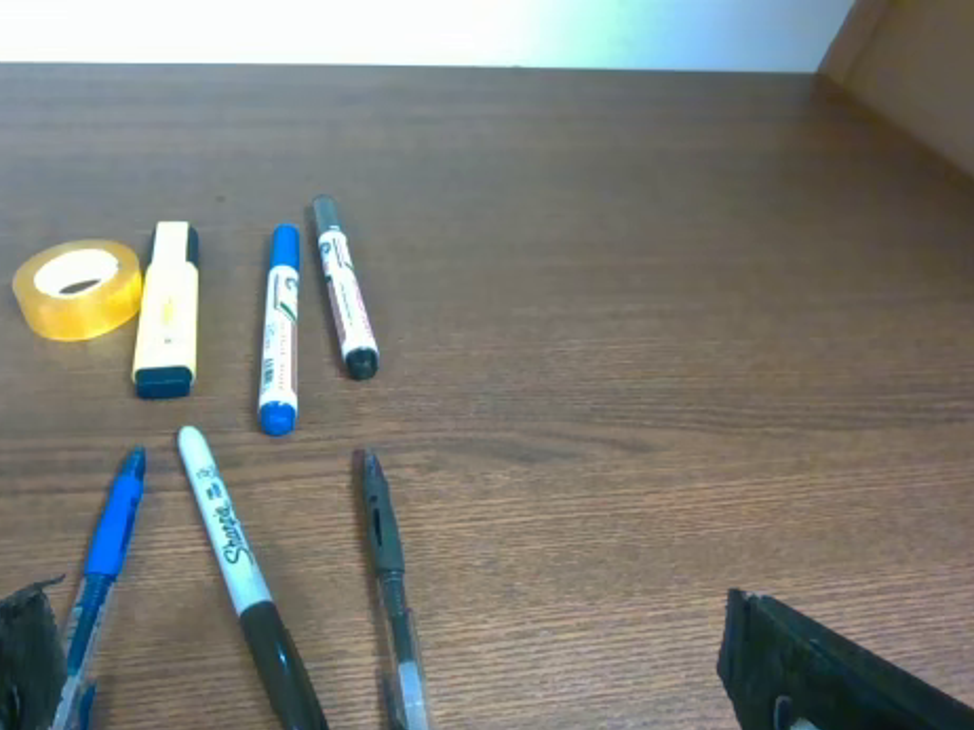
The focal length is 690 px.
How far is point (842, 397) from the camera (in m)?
0.333
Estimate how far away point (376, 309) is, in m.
0.352
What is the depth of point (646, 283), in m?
0.387
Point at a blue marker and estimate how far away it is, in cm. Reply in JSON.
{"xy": [79, 642], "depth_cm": 21.8}
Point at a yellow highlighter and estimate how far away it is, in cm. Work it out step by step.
Position in the image: (167, 317)
Edges: (141, 309), (196, 311)
Span in the image = √((196 - 141)² + (311 - 309)²) = 55 px
Actual span ≈ 2.5 cm
Distance = focal length · actual span / span in the image = 690 · 2.5 / 55 = 31.4 cm
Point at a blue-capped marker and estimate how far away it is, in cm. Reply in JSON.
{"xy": [281, 298], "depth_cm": 32.9}
